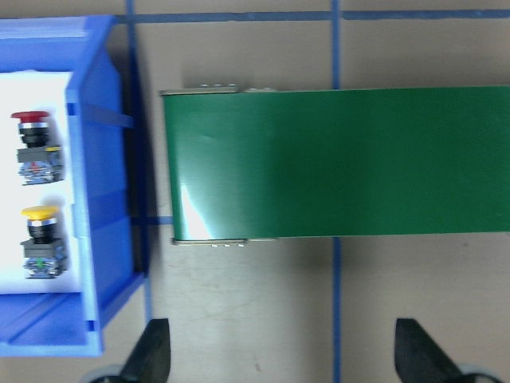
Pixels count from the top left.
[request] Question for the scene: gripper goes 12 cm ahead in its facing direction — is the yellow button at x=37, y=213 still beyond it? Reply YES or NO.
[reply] YES
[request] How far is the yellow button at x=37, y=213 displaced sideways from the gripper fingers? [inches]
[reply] 10.0 in to the left
